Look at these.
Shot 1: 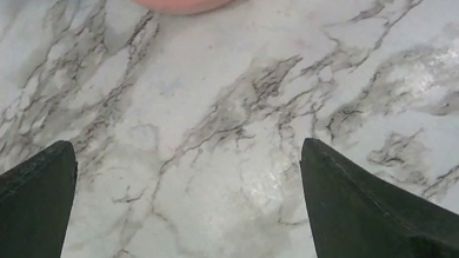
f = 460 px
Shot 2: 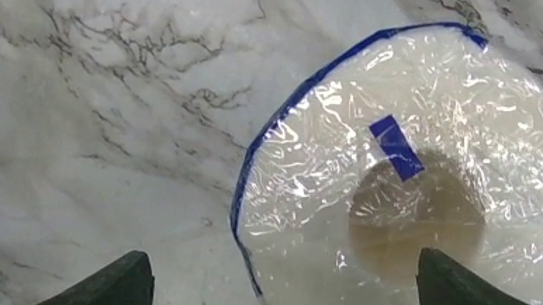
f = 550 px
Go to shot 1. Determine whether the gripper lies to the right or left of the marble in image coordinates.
Left
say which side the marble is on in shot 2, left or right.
Left
